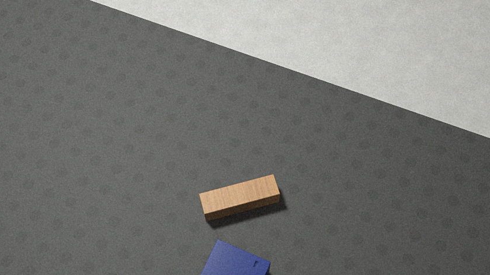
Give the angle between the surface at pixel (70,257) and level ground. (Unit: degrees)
approx. 0 deg
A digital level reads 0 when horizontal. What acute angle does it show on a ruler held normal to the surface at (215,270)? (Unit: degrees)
approx. 90 deg
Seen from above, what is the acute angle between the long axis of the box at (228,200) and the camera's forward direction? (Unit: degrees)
approx. 75 deg
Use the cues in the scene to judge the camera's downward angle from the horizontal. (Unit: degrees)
approx. 63 deg
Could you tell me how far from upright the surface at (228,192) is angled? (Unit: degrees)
approx. 90 deg
